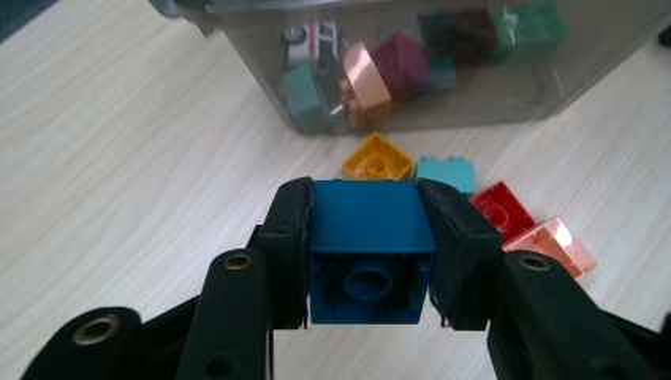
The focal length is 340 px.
- the blue brick at (367, 241) depth estimate: 9 cm
- the surface at (15, 224) z-depth: 25 cm
- camera-to-red brick at (500, 208) distance: 19 cm
- the yellow brick at (379, 159) distance to camera: 21 cm
- nearer of the toy car at (312, 38) and the teal brick at (448, 171): the toy car
- the surface at (355, 86) z-depth: 18 cm
